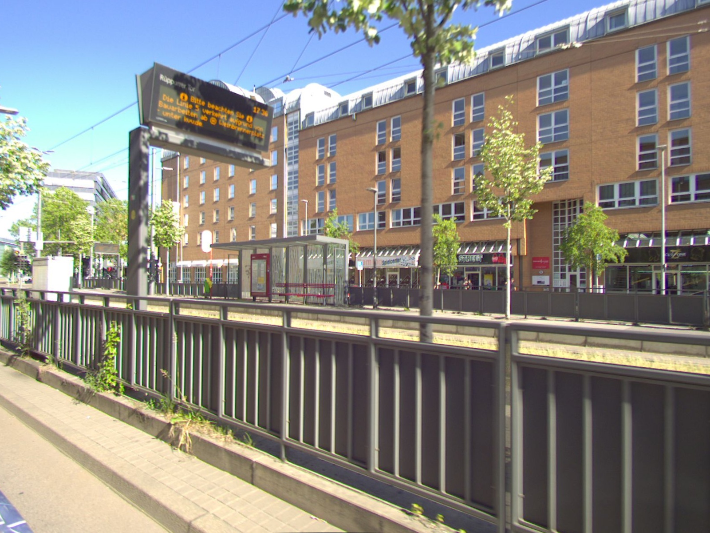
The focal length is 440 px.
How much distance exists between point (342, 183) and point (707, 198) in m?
28.1

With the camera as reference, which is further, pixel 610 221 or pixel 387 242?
pixel 387 242

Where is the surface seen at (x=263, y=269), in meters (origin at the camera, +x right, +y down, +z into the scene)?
(-4.45, 0.15, 21.21)

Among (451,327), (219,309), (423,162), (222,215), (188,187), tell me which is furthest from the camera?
(188,187)

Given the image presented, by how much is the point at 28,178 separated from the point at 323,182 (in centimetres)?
3915

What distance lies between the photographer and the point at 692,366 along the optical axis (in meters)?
7.70

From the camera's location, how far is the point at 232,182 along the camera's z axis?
55.9m

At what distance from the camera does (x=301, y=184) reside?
4805cm

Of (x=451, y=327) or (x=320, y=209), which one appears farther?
(x=320, y=209)

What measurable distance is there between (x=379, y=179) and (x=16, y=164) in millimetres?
33657

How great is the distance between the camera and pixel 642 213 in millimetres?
28774

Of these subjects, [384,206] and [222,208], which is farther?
[222,208]

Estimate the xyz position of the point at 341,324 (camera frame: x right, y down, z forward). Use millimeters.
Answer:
(-429, 1794, 14051)

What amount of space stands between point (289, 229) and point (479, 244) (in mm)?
22519

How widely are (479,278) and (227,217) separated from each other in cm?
3406

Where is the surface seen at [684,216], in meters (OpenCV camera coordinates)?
(19.57, -2.92, 27.47)

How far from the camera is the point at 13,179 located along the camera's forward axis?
9.99 meters

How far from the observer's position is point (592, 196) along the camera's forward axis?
100ft

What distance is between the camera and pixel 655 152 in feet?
99.1

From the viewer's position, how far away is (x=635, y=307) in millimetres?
12087

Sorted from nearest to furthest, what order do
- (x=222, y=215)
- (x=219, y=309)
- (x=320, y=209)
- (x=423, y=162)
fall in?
1. (x=423, y=162)
2. (x=219, y=309)
3. (x=320, y=209)
4. (x=222, y=215)

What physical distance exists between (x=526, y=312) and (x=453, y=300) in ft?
7.89

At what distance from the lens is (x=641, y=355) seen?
838cm
